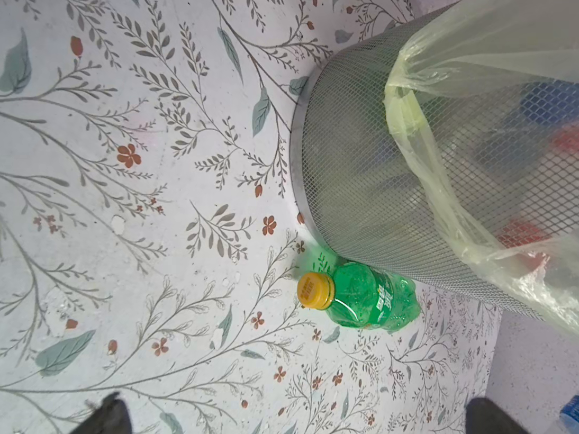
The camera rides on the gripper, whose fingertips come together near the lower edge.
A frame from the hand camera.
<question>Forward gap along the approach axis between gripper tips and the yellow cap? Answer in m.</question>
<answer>Roughly 0.184 m.</answer>
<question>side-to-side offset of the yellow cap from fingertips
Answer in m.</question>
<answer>Right by 0.008 m.</answer>
